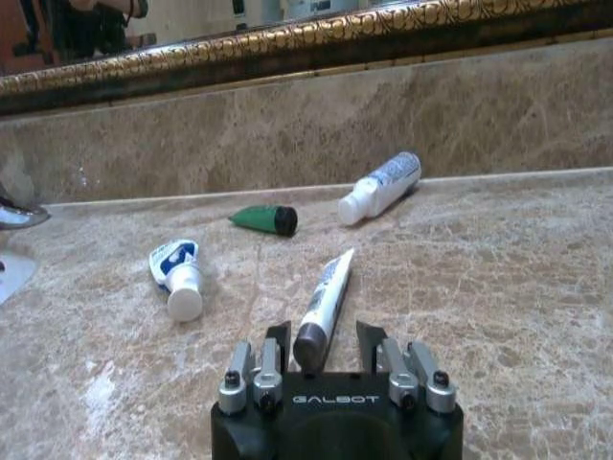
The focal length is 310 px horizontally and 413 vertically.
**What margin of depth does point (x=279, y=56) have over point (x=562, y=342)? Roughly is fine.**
It's 24 cm farther away.

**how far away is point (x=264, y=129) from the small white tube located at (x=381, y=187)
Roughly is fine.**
It comes to 20 cm.

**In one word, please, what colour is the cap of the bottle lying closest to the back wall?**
White

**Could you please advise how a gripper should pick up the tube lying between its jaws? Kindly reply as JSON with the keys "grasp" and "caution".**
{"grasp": "Close the jaws gently on both sides of the tube, near its cap.", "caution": "Avoid squeezing the soft body hard, as the contents could be forced out."}

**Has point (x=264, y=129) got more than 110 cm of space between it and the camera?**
nope

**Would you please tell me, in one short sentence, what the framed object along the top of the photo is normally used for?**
It looks like a mirror, which is normally used for seeing one's reflection.

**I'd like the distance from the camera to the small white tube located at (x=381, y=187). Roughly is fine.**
38 cm from the camera.

